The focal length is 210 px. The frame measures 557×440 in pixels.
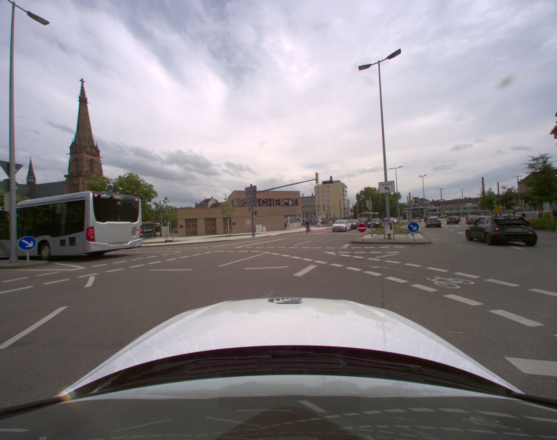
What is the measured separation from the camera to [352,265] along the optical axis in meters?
6.80

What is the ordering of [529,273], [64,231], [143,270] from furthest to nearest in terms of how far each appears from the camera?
1. [64,231]
2. [143,270]
3. [529,273]

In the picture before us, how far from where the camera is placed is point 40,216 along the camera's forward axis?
534 inches

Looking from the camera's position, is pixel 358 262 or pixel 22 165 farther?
pixel 22 165

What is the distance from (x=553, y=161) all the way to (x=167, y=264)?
31801 millimetres

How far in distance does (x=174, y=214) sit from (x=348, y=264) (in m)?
25.8

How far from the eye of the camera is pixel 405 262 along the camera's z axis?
7004 mm

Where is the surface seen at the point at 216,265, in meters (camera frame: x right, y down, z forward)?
(-2.36, 1.67, 7.53)

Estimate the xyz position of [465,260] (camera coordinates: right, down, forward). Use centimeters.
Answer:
(625, 139, 710)

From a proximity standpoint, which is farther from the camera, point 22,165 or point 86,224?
point 22,165

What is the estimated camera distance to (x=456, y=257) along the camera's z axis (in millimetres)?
7626

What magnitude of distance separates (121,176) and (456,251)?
273 feet

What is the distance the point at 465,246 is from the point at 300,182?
14496 mm

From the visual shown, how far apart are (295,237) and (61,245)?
15.4m

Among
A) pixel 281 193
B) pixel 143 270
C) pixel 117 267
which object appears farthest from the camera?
pixel 281 193

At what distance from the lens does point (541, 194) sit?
19.2 meters

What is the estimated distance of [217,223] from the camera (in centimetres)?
3552

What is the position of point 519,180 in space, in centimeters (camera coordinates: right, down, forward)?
(2221, -350, 1949)

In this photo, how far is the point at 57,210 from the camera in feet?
36.7

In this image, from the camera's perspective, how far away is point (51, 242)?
33.1 feet

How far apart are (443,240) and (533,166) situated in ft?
55.0

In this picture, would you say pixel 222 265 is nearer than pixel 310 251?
Yes

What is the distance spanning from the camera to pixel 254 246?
12926 millimetres
